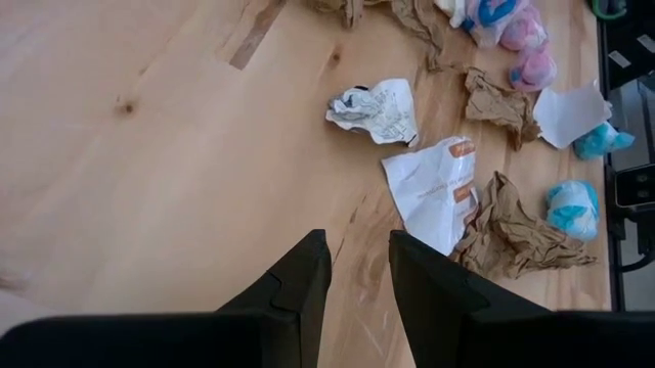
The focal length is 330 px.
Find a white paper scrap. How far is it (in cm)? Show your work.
Pixel: (428, 173)
Edges: (426, 149), (457, 242)
Apparent size = √((457 − 426)² + (242 − 149)²) = 98 px
Actual size ≈ 6.9 cm
Depth = focal length × actual size ÷ apparent size = 330 × 6.9 ÷ 98 = 23.2 cm
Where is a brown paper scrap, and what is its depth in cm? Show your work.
Pixel: (498, 105)
Edges: (465, 87), (538, 133)
Apparent size = √((538 − 465)² + (133 − 87)²) = 86 px
Actual size ≈ 7.5 cm
Depth = focal length × actual size ÷ apparent size = 330 × 7.5 ÷ 86 = 28.8 cm
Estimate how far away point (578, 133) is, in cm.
31.6
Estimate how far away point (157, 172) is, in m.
0.173
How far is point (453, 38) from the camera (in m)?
0.316
